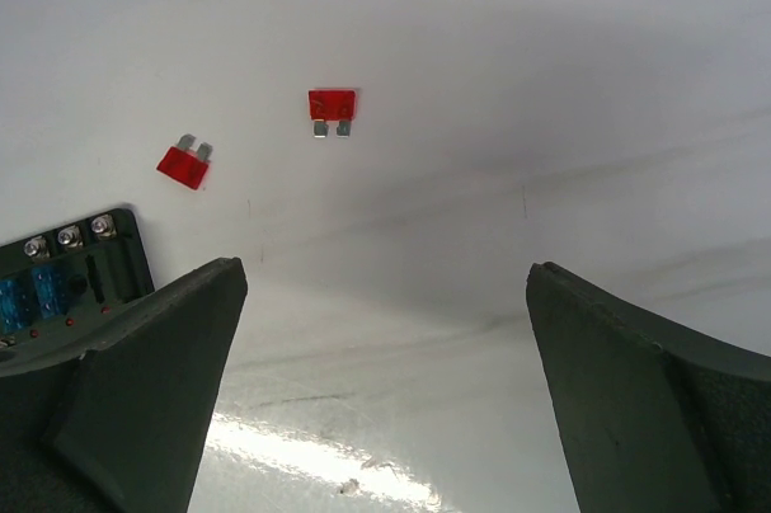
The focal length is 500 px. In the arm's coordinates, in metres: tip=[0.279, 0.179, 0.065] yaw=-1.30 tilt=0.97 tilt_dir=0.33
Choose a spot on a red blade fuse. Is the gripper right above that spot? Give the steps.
Red blade fuse: at (330, 106)
Going straight down, the gripper lands at: (392, 267)
Gap right in the image ~ -0.024 m
Gap up in the image ~ 0.067 m
Image right, in the arm's axes = (cos(yaw), sin(yaw)) = (cos(-1.30), sin(-1.30)) = (0.267, -0.964)
Image up, in the arm's axes = (-sin(yaw), cos(yaw)) = (0.964, 0.267)
Move = gap right * image right + gap up * image up = -0.024 * (0.267, -0.964) + 0.067 * (0.964, 0.267) = (0.058, 0.041) m
Goal = tip + move = (0.279, 0.179) + (0.058, 0.041) = (0.337, 0.220) m
Distance to move = sqrt(0.058**2 + 0.041**2) = 0.071 m
Lined up (within 0.02 m)? 0.071 >= 0.02, so no
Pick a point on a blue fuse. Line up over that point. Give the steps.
Blue fuse: at (12, 300)
Going straight down, the gripper lands at: (392, 267)
Gap right in the image ~ -0.139 m
Gap up in the image ~ -0.011 m
Image right, in the arm's axes = (cos(yaw), sin(yaw)) = (cos(-1.30), sin(-1.30)) = (0.267, -0.964)
Image up, in the arm's axes = (-sin(yaw), cos(yaw)) = (0.964, 0.267)
Move = gap right * image right + gap up * image up = -0.139 * (0.267, -0.964) + (-0.011) * (0.964, 0.267) = (-0.048, 0.131) m
Goal = tip + move = (0.279, 0.179) + (-0.048, 0.131) = (0.231, 0.310) m
Distance to move = sqrt((-0.048)**2 + 0.131**2) = 0.140 m
Lined up before moving (within 0.02 m)? 0.140 >= 0.02, so no
